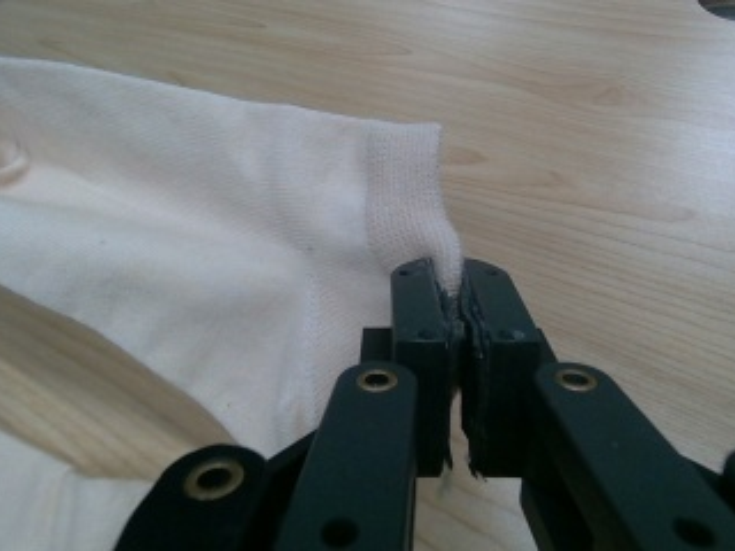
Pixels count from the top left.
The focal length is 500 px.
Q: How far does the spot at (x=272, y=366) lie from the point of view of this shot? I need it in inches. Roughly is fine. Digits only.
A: 5
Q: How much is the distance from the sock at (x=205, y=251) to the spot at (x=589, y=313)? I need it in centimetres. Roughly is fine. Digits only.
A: 12
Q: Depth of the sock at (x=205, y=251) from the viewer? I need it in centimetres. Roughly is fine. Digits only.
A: 13
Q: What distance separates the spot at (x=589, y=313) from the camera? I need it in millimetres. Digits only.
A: 160
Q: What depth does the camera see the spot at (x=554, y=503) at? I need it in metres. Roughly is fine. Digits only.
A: 0.07
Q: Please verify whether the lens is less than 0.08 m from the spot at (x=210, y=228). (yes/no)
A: no
